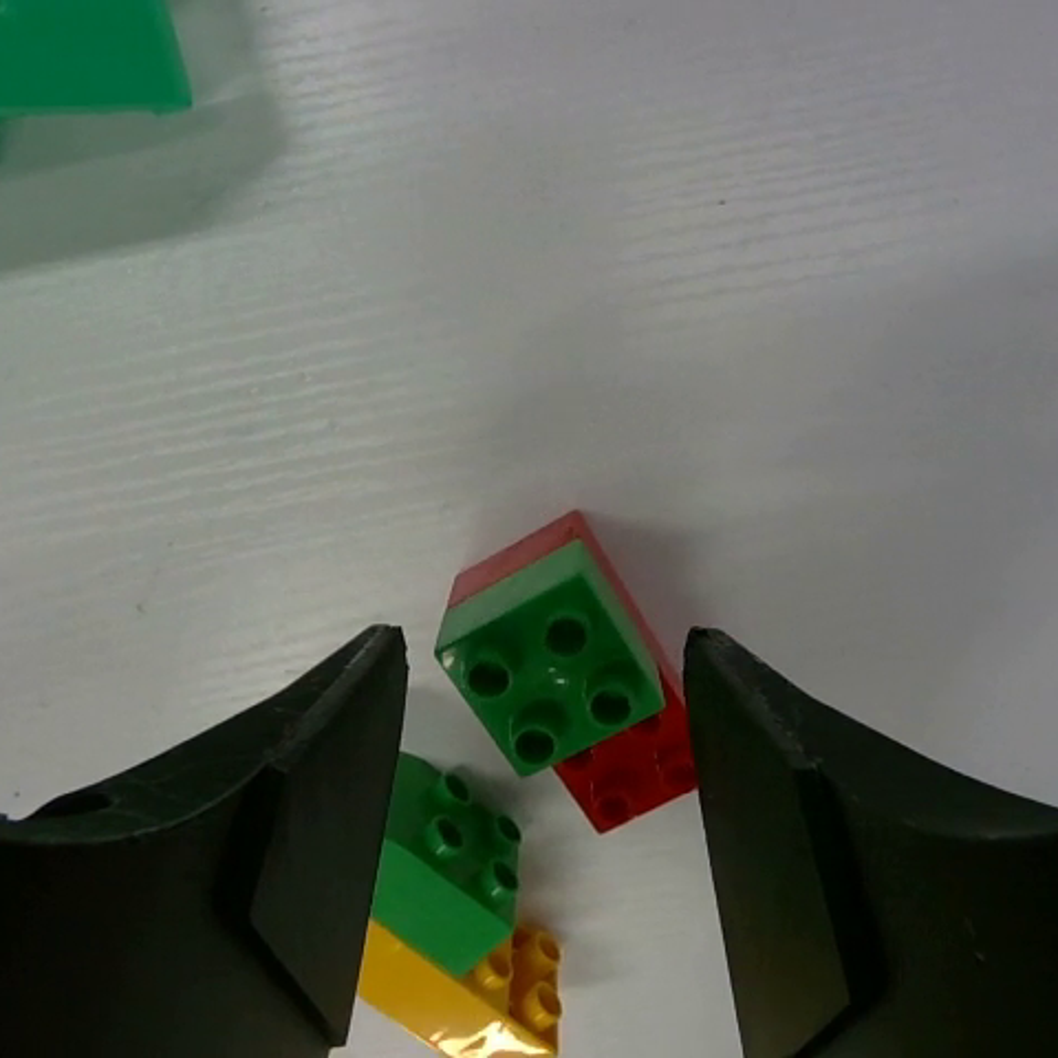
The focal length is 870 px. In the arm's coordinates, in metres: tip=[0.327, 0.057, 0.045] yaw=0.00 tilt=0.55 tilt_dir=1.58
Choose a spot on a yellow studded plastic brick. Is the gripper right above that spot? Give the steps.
Yellow studded plastic brick: at (497, 1012)
Spot straight below the gripper: (542, 636)
Gap right in the picture ≈ -0.011 m
Gap up in the picture ≈ -0.096 m
Picture right, in the arm's axes = (cos(yaw), sin(yaw)) = (cos(0.00), sin(0.00)) = (1.000, 0.000)
Picture up, in the arm's axes = (-sin(yaw), cos(yaw)) = (0.000, 1.000)
Move = gap right · picture right + gap up · picture up = -0.011 · (1.000, 0.000) + (-0.096) · (0.000, 1.000) = (-0.011, -0.096) m
Goal = tip + move = (0.327, 0.057) + (-0.011, -0.096) = (0.316, -0.039) m
Distance to move = √((-0.011)² + (-0.096)²) = 0.097 m
Lined up (within 0.02 m)? 0.097 ≥ 0.02, so no
